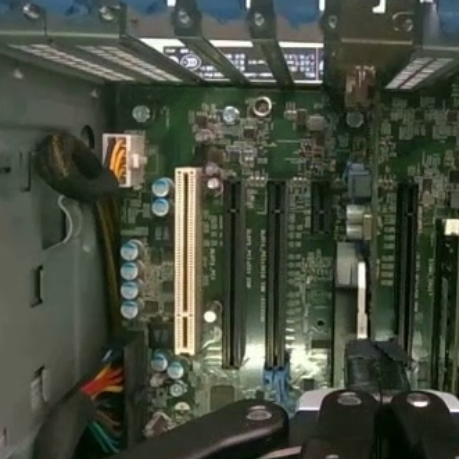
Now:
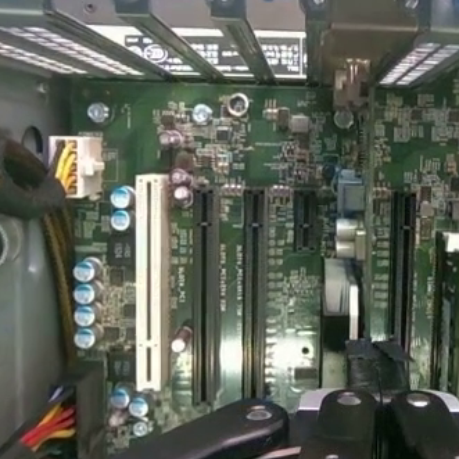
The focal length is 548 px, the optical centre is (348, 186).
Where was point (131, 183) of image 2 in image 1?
[169, 175]
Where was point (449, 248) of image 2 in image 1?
[447, 232]
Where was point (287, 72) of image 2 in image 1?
[305, 78]
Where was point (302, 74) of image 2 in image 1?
[318, 79]
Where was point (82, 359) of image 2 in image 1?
[126, 329]
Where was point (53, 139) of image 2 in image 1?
[105, 136]
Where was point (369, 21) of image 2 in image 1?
[373, 37]
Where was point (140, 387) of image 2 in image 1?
[178, 352]
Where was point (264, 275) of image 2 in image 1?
[284, 255]
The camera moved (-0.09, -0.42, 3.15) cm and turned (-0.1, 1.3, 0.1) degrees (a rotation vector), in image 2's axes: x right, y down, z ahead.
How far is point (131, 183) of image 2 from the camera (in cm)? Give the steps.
In image 1: (169, 175)
Lens distortion: small
With the camera's turn undone = (169, 175) rotated by (0.1, -1.3, -0.1) degrees = (155, 174)
Parallax in x = 155 - 131 = 24 px
Pixels from centre = 155 - 348 = -193 px
Depth = (focal length * move right - pixels from centre * move ahead) / parallax = (548 * (-0.09) - (-193) * 3.15) / 24 = (-49.32 - (-607.95)) / 24 = 558.63 / 24 = 23.3 cm
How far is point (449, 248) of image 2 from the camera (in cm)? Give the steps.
In image 1: (447, 232)
Lens distortion: small
With the camera's turn undone = (447, 232) rotated by (0.1, -1.3, -0.1) degrees = (434, 231)
Parallax in y = 231 - 248 = -17 px
Pixels from centre = 231 - 186 = 45 px
Depth = (focal length * move down - pixels from centre * move ahead) / parallax = (548 * (-0.42) - 45 * 3.15) / (-17) = (-230.16 - 141.75) / (-17) = -371.91 / (-17) = 21.9 cm
